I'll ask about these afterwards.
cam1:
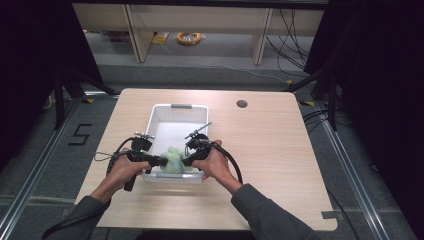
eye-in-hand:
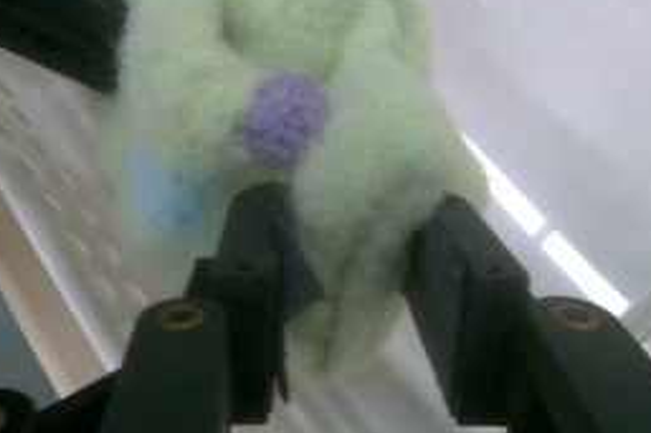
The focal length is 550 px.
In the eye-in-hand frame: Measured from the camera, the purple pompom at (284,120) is 85 millimetres away.
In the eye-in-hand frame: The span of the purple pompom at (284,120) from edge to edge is 12 millimetres.
